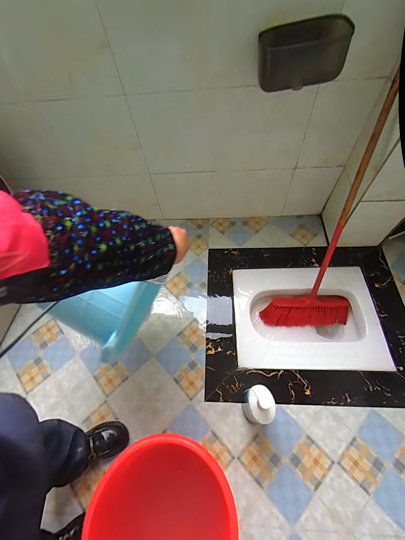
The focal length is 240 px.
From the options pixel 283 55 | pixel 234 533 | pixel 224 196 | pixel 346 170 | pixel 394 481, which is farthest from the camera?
pixel 224 196

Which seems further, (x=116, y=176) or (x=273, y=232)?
(x=273, y=232)

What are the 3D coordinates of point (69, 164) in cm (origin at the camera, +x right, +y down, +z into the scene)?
(-55.0, -43.6, 100.5)

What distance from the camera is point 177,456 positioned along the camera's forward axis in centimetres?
64.6

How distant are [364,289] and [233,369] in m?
0.635

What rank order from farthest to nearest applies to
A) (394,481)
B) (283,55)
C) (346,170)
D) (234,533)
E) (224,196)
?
(224,196) > (346,170) > (394,481) > (283,55) > (234,533)

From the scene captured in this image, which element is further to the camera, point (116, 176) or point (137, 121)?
point (116, 176)

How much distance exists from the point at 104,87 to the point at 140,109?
12.9 cm

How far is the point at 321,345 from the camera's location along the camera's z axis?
0.909 m

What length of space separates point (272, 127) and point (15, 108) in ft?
2.896

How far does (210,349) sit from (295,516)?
0.510m

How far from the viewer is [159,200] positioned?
116.8 cm

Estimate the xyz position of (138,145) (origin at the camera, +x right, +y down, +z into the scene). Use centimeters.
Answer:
(-23.7, -46.1, 90.5)

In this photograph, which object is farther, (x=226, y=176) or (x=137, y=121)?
(x=226, y=176)

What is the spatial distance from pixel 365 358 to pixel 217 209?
0.858 m

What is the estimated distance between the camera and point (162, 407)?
2.737 feet

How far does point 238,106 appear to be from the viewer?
78.4cm

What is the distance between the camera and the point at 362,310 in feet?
3.146

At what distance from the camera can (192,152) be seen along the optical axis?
3.052ft

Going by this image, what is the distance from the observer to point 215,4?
27.57 inches

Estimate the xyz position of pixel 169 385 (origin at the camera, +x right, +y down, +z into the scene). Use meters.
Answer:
(-0.117, 0.413, 0.870)

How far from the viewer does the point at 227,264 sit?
1.108 meters

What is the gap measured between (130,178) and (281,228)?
729 mm
